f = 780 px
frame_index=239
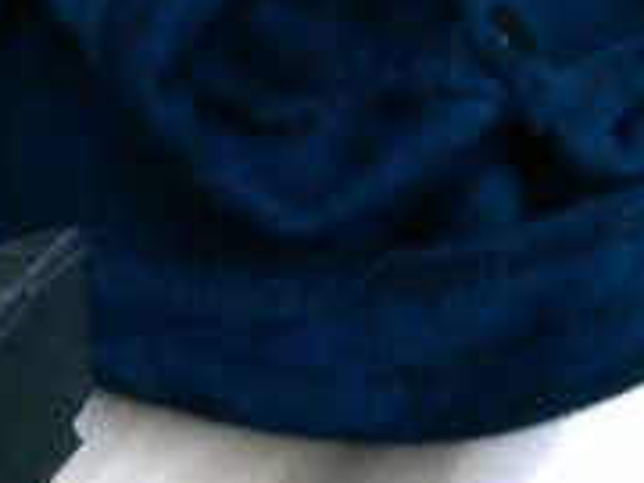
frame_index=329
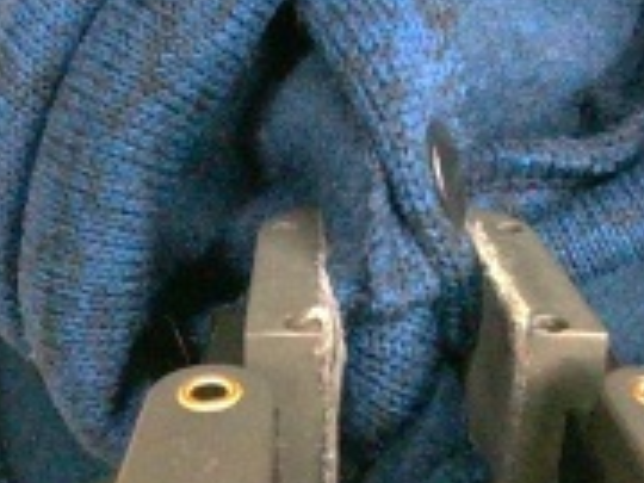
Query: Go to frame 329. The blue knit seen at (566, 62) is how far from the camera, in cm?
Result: 10.5 cm
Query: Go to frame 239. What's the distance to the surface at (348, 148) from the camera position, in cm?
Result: 14.1 cm
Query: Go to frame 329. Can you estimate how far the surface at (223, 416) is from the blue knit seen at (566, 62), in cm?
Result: 6.9 cm
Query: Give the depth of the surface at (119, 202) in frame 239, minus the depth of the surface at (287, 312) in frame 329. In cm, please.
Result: 6.4 cm
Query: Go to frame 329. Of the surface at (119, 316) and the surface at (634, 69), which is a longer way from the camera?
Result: the surface at (634, 69)
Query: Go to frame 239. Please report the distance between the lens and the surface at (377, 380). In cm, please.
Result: 14.0 cm
